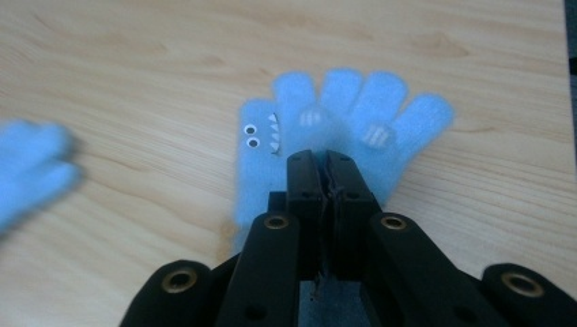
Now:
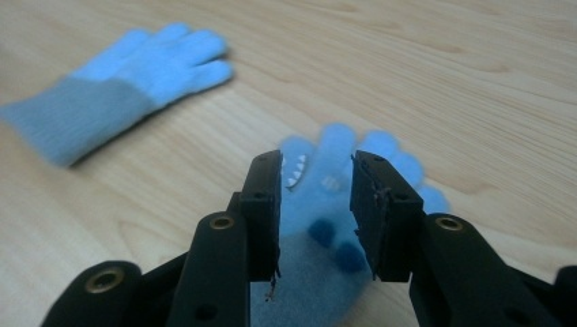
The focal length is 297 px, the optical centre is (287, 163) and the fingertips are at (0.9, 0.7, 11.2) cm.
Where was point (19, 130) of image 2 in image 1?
out of view
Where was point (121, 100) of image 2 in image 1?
out of view
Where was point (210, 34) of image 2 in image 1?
[50, 128]
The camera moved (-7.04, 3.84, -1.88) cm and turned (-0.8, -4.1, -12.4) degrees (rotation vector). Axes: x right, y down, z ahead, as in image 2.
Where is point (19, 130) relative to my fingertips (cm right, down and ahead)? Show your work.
In image 1: out of view, so can't triangulate
Estimated depth ≈ 15.6 cm
Right of the camera = (x - centre x) · depth / focal length = (19 - 287) · 15.6 / 297 = -14.1 cm
Down from the camera = (y - centre y) · depth / focal length = (130 - 163) · 15.6 / 297 = -1.7 cm
From the fingertips = (right, down, depth) - fingertips = (-14.1, -1.7, 15.6) - (0.9, 0.7, 11.2) = (-15.0, -2.4, 4.4) cm
Would the fingertips close on that exact spot? no
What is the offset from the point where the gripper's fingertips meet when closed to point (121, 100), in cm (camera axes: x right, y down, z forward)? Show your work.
In image 1: out of view, so can't triangulate
Estimated depth ≈ 17.1 cm
Right of the camera ≈ -9.7 cm
Down from the camera ≈ -3.7 cm
From the fingertips = (right, down, depth) - fingertips = (-9.7, -3.7, 17.1) - (0.9, 0.7, 11.2) = (-10.6, -4.4, 5.9) cm
Would the fingertips close on that exact spot? no
